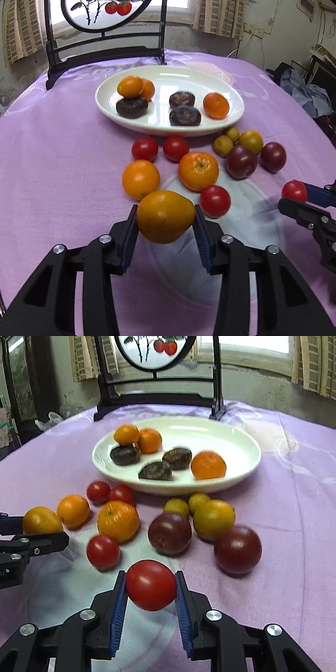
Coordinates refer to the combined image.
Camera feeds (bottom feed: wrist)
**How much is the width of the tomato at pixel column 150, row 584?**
2.8 cm

